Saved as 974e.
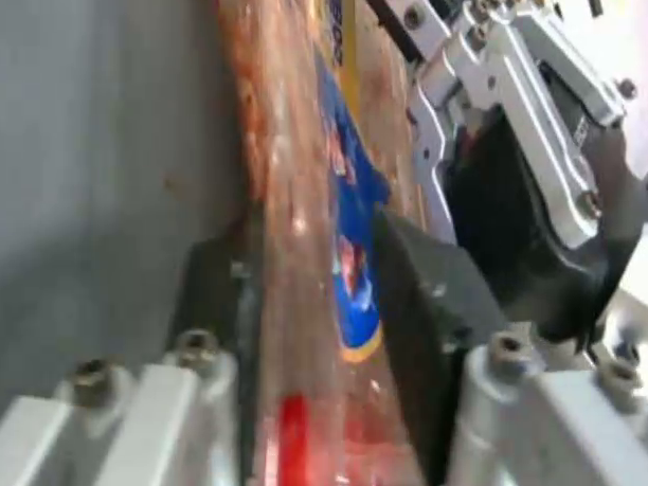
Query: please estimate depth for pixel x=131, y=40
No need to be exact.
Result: About 15 centimeters.
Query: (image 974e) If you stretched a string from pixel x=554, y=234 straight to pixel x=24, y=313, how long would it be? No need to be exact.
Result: About 14 centimeters.
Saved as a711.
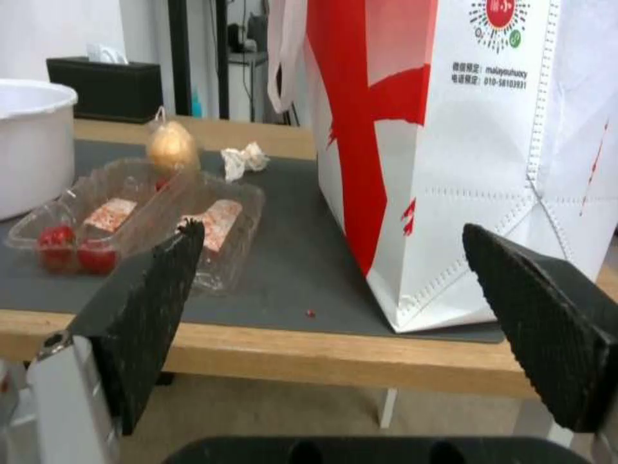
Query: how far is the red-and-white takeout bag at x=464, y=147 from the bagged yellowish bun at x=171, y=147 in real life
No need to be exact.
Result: About 42 centimeters.
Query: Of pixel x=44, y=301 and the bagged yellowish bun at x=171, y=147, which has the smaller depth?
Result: Pixel x=44, y=301.
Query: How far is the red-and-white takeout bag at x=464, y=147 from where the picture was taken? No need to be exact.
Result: About 23 centimeters.
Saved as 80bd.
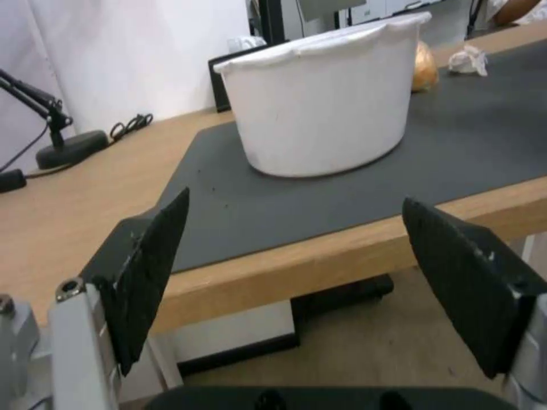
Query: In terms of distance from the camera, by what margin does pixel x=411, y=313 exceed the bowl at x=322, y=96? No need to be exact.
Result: About 89 centimeters.
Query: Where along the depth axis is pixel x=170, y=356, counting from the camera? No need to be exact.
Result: About 105 centimeters.
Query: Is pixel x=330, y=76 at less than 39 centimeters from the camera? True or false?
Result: True.
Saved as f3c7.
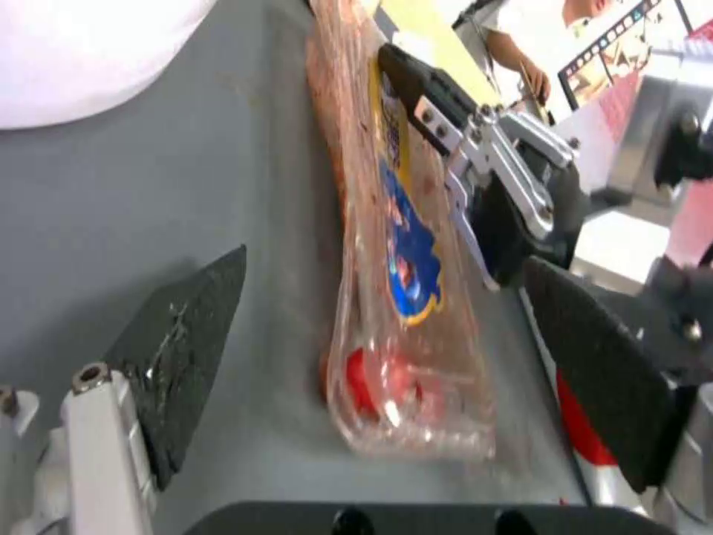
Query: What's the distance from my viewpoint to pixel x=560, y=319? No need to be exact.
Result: About 11 centimeters.
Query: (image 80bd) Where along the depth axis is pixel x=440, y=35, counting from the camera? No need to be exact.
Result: About 280 centimeters.
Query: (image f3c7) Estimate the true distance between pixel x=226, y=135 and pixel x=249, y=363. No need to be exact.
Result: About 9 centimeters.
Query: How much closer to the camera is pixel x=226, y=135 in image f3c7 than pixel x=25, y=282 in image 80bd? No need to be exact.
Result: 8 centimeters.
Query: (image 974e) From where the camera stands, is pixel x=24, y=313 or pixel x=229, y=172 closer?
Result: Pixel x=24, y=313.
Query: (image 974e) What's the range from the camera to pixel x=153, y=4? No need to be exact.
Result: About 16 centimeters.
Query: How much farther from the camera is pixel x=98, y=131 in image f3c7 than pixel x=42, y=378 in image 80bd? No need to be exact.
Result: 6 centimeters.
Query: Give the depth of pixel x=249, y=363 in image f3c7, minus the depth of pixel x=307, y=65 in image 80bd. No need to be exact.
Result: -8 centimeters.
